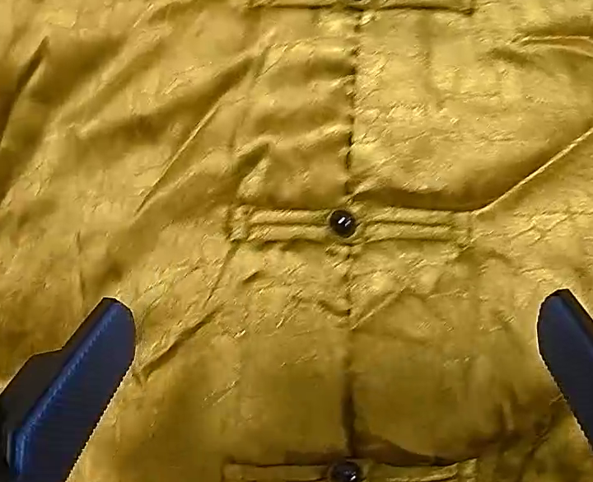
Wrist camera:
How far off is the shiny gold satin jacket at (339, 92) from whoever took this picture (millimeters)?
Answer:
165
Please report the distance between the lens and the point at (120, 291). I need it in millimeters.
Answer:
173
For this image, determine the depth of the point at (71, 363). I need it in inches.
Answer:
3.5
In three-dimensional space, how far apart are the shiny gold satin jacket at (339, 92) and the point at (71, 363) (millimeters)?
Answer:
120
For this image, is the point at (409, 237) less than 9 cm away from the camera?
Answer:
No.
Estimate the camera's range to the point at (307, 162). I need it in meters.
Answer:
0.166
